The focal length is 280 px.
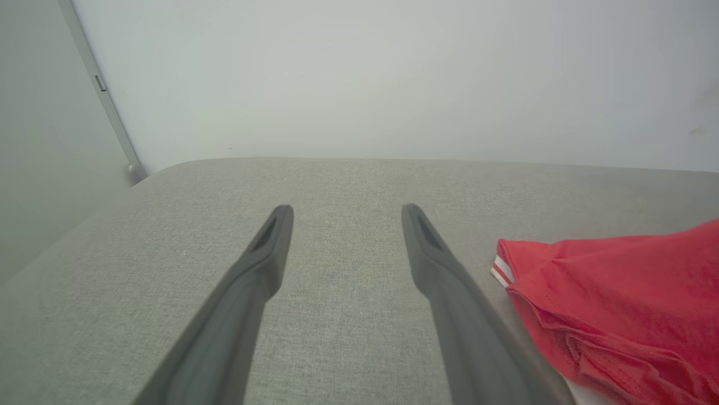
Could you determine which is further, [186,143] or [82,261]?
[186,143]

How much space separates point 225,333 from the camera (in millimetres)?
60

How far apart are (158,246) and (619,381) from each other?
15.47 inches

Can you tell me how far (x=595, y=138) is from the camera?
2.067 ft

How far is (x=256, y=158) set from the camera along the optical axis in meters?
0.500

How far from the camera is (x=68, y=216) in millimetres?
590

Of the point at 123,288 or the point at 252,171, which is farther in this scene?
the point at 252,171

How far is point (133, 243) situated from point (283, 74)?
461 mm

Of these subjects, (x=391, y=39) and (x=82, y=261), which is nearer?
(x=82, y=261)

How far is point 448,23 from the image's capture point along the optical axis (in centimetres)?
53.5

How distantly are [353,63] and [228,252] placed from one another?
18.82 inches

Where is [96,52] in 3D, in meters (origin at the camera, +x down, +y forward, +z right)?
(-0.338, 0.619, -0.630)

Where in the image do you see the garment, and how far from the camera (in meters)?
(618,298), 0.164 meters

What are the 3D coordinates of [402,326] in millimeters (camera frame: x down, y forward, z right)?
(102, 208, 33)

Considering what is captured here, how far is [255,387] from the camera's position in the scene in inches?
6.92

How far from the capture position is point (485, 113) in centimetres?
62.1

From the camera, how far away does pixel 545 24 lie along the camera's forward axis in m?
0.522

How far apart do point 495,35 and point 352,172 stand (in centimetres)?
41.6
